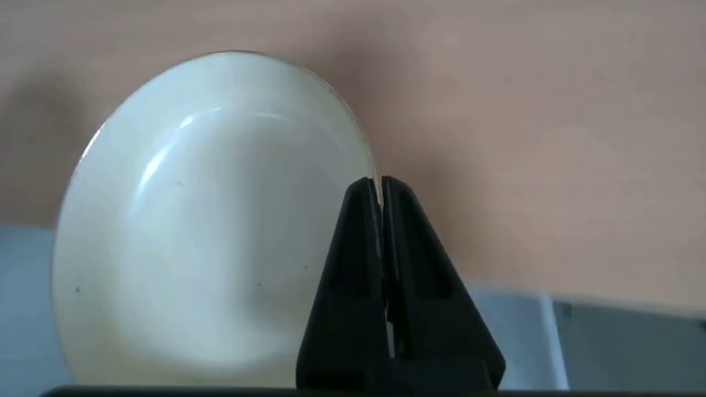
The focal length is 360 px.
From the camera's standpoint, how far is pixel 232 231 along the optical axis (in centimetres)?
15.5

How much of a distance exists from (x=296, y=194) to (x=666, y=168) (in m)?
0.165

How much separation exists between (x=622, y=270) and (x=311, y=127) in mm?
144

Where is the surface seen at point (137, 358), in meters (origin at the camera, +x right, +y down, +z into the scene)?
(-0.085, 0.064, 0.143)

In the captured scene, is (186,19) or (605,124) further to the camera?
(186,19)

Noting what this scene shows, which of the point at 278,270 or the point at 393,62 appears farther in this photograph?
the point at 393,62

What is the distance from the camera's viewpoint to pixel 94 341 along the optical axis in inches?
5.49

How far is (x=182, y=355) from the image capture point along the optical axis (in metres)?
0.146

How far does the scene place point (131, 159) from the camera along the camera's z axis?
6.18 inches

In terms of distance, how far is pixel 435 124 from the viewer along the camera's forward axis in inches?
7.81

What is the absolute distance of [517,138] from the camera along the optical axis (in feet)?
0.603

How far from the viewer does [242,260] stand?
0.501 ft

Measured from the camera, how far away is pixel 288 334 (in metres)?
0.144

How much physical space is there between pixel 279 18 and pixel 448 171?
16.9 centimetres

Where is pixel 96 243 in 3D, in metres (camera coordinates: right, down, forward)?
(-0.107, 0.019, 0.151)

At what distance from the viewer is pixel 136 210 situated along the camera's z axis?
0.161 metres

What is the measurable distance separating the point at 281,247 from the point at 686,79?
205 millimetres

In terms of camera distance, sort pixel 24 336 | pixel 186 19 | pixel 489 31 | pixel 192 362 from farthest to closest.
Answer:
pixel 24 336 → pixel 186 19 → pixel 489 31 → pixel 192 362

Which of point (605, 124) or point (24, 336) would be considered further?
point (24, 336)

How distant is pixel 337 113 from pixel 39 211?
0.840ft

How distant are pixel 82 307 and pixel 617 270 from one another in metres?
0.219

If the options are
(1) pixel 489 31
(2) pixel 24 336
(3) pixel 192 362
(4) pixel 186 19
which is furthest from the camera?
(2) pixel 24 336

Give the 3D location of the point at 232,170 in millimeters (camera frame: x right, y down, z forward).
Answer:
(-52, -12, 158)
